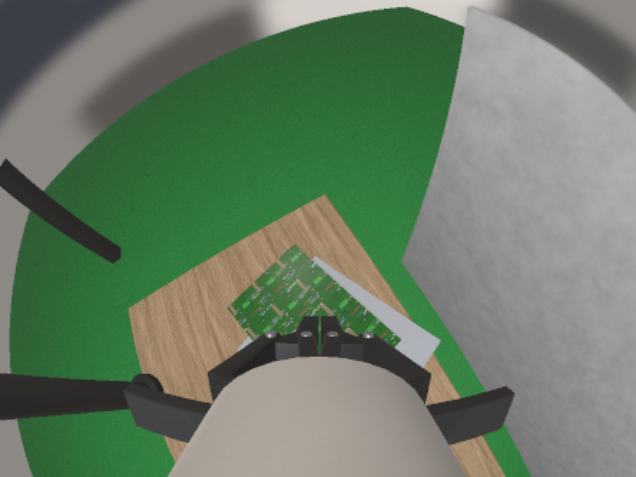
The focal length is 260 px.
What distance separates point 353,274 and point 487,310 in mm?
636

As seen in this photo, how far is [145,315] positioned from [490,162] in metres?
0.840

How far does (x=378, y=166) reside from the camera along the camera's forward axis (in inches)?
65.85

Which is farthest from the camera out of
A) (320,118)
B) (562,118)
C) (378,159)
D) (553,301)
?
(320,118)

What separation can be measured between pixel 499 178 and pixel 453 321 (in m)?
0.812

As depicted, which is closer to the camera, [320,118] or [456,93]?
[456,93]

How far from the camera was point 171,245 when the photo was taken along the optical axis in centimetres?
165.2

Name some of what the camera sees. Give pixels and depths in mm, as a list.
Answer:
- book (300, 295): 421 mm

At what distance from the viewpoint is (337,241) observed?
1.546 ft

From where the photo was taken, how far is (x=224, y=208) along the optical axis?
1.716 metres

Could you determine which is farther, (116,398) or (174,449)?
(174,449)

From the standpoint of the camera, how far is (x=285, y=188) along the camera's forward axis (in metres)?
1.705

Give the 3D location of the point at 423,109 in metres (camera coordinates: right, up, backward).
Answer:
(0.913, 1.118, -1.907)

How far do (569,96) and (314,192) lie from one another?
1496 mm

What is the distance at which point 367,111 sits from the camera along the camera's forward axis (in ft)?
6.475

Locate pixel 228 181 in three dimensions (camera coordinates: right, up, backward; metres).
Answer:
(-0.677, 0.434, -1.832)

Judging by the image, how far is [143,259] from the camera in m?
1.640

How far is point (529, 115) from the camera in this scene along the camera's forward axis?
1.023ft
